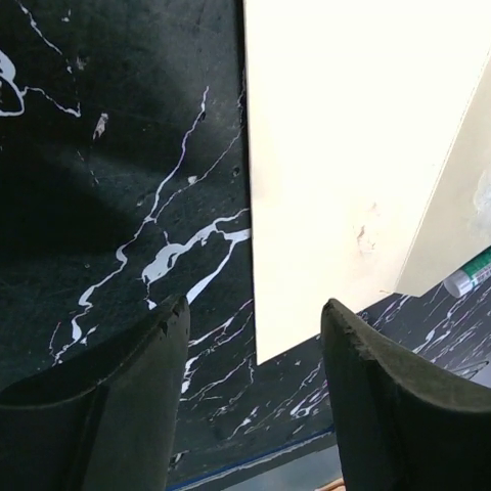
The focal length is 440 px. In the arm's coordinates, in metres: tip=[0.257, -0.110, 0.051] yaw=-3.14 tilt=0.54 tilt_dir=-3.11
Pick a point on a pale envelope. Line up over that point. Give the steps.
Pale envelope: at (410, 92)
Where the gripper would land: (205, 234)
Error right in the picture ~ 0.089 m
Error up in the picture ~ 0.037 m
Picture right, in the arm's axes = (cos(yaw), sin(yaw)) = (cos(-3.14), sin(-3.14)) = (-1.000, -0.002)
Picture up, in the arm's axes = (-sin(yaw), cos(yaw)) = (0.002, -1.000)
Move = error right * picture right + error up * picture up = 0.089 * (-1.000, -0.002) + 0.037 * (0.002, -1.000) = (-0.089, -0.037) m
Goal = tip + move = (0.257, -0.110) + (-0.089, -0.037) = (0.168, -0.147) m
Distance to move = sqrt((-0.089)**2 + (-0.037)**2) = 0.096 m
Lined up to begin with (within 0.02 m)? 0.096 >= 0.02, so no
